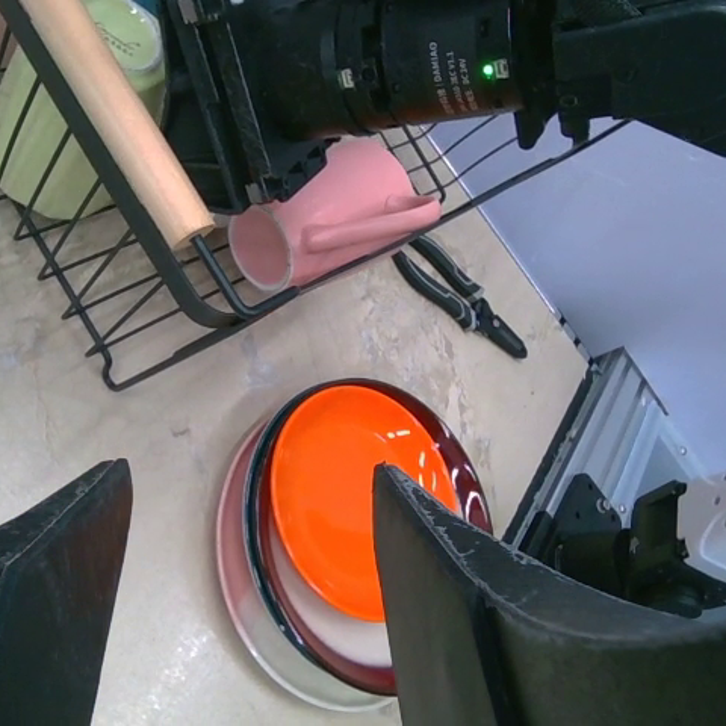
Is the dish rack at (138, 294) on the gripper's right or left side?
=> left
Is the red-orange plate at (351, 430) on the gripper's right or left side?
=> right
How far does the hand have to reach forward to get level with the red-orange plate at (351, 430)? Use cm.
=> 18.2
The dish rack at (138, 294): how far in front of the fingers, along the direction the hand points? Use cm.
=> 24.3
